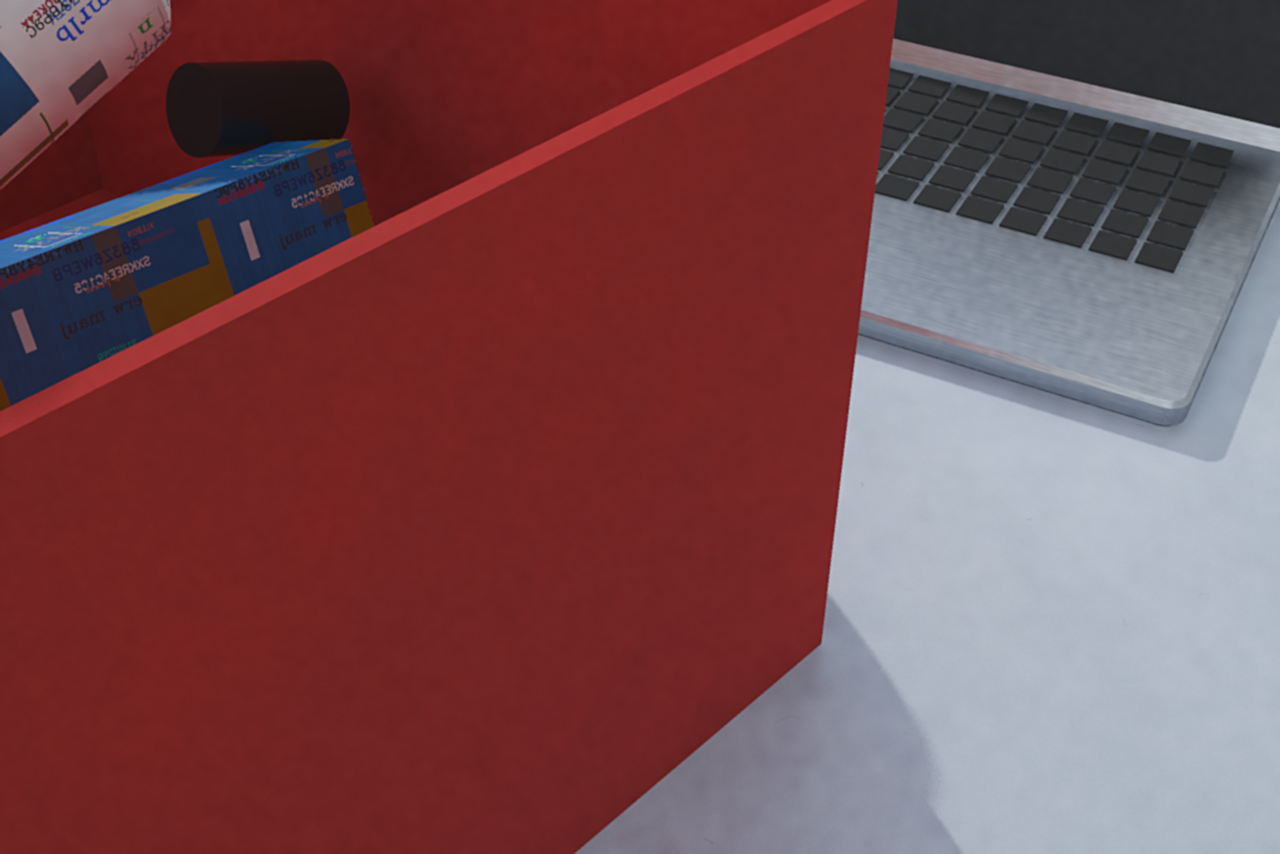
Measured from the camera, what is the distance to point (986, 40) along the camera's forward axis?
2.592ft

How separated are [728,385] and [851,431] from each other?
0.673ft

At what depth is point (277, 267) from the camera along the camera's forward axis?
463 millimetres

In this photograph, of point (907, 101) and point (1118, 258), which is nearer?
point (1118, 258)

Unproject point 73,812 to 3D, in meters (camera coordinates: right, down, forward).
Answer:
(-0.103, 0.070, 0.300)

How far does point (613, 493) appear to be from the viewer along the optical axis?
15.32 inches

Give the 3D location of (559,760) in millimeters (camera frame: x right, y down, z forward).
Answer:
(-21, 86, 428)

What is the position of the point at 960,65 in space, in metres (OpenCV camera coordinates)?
(0.154, -0.174, 0.796)

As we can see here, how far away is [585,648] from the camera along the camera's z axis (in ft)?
1.352

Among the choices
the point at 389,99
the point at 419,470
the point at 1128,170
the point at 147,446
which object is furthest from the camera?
the point at 1128,170

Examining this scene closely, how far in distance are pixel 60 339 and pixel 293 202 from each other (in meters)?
0.079

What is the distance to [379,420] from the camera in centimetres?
31.5

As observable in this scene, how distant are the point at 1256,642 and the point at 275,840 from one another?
0.324 meters

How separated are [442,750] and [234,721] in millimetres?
72

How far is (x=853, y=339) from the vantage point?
44.5 cm

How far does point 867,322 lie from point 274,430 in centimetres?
38.2

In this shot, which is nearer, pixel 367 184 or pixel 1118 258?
pixel 367 184

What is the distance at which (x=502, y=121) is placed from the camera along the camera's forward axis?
502 mm

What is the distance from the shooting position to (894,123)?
0.757 metres

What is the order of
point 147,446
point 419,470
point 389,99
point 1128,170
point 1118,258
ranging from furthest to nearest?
1. point 1128,170
2. point 1118,258
3. point 389,99
4. point 419,470
5. point 147,446

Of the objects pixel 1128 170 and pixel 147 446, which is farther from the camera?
pixel 1128 170

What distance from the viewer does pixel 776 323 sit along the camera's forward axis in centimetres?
41.0

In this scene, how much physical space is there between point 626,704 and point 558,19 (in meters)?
0.190
